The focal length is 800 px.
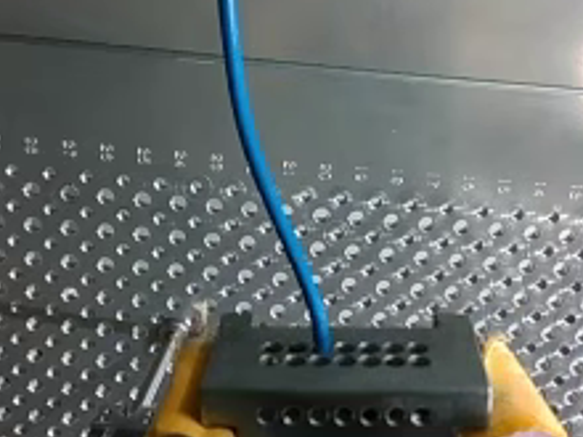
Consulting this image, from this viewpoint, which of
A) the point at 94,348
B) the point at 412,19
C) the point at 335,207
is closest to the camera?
the point at 412,19

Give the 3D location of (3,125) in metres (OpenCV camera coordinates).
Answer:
(-0.154, -0.049, 0.441)

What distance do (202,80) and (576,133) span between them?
0.666ft

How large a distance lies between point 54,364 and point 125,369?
42 millimetres

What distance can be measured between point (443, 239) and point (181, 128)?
6.24 inches

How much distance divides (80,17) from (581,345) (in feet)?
1.094

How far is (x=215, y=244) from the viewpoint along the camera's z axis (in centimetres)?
45.4

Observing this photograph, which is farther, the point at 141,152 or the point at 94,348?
the point at 94,348

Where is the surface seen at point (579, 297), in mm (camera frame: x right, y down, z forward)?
(166, 46, 453)

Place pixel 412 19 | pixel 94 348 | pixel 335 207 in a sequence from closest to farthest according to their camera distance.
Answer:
pixel 412 19 → pixel 335 207 → pixel 94 348

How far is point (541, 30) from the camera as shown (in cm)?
41.6

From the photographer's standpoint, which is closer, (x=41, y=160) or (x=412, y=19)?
(x=412, y=19)

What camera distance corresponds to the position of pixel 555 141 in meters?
0.430

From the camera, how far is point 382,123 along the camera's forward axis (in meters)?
0.431

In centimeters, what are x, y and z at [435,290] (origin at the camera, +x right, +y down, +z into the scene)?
(8.3, 4.1, 45.5)

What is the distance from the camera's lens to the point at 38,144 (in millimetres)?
443

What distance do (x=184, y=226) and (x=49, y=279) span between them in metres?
0.085

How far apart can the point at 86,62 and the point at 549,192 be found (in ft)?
0.851

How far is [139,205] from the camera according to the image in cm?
45.0

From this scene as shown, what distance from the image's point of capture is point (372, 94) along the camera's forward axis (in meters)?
0.428

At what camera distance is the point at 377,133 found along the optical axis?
17.06 inches

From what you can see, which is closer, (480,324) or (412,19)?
(412,19)

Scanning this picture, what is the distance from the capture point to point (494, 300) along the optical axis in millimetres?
456
